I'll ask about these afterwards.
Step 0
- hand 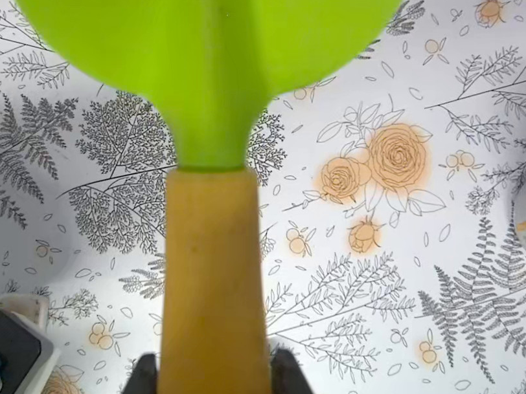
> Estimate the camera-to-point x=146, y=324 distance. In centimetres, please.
29.8
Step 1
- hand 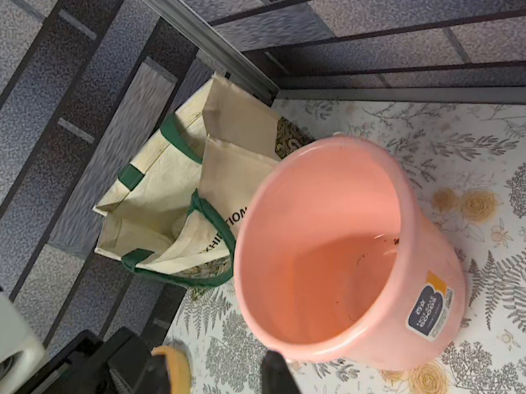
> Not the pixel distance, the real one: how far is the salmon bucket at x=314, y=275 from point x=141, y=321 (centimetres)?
44.1
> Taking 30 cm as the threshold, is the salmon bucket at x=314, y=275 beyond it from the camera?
Yep
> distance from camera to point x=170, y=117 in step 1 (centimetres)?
67.7
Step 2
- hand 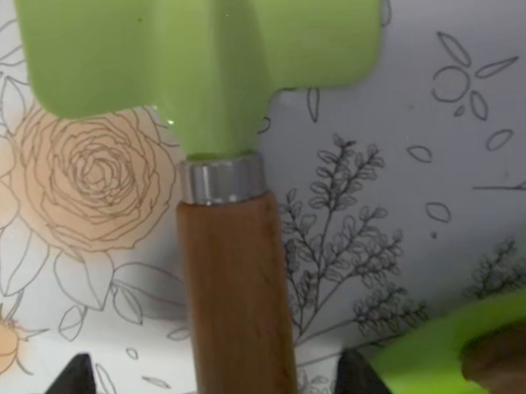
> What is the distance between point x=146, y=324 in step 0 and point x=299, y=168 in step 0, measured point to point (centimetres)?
14.2
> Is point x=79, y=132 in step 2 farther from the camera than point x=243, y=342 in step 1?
Nope
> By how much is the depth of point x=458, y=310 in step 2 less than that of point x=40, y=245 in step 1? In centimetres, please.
59.0
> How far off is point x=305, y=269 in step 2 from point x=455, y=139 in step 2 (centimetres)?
4.5
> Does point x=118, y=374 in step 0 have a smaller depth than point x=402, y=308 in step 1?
Yep
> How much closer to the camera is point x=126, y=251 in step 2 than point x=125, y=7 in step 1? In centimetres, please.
61.8
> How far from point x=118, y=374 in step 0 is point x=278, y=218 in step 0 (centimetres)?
14.4
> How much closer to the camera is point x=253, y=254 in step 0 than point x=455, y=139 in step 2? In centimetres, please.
3.3
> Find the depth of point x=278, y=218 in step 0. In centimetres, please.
30.5
